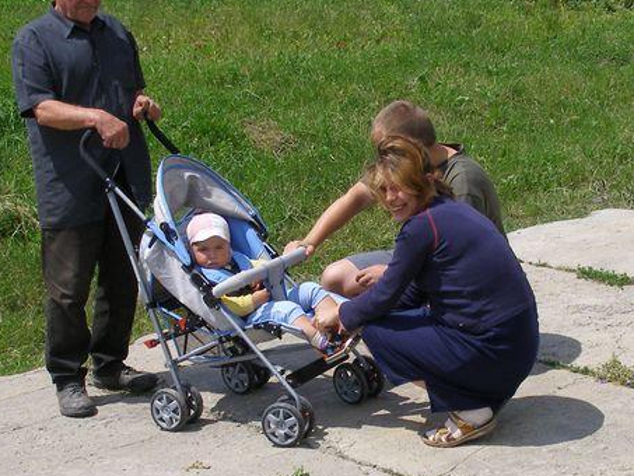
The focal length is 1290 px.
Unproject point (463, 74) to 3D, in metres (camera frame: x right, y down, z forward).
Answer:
(1.38, -1.53, 12.17)

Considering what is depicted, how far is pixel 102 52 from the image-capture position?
5.94 meters

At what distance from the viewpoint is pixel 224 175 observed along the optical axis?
934cm

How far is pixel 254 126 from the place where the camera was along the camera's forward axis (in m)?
10.5

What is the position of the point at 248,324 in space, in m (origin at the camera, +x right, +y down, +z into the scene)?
(-0.29, 0.37, 5.52)

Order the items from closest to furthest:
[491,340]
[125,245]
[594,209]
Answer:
1. [491,340]
2. [125,245]
3. [594,209]

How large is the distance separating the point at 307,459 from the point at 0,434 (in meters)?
1.55

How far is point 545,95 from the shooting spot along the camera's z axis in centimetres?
1121

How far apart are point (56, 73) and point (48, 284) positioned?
974 millimetres

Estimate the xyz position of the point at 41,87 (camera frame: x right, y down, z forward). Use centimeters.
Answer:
(-120, -65, 574)

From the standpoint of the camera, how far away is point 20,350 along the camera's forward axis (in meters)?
7.15

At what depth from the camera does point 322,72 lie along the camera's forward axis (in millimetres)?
12147

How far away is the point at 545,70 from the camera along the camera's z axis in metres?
12.1

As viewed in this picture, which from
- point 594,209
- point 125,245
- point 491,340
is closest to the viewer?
point 491,340

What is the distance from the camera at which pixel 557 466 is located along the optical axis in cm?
477

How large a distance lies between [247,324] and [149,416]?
2.39 ft

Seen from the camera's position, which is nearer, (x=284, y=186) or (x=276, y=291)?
(x=276, y=291)

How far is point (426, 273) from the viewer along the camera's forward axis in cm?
510

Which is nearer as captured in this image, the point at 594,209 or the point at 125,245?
the point at 125,245

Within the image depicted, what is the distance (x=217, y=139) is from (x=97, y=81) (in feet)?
14.1

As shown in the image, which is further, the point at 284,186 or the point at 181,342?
the point at 284,186

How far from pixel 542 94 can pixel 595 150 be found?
1.80m

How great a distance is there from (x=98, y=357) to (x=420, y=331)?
1875 mm
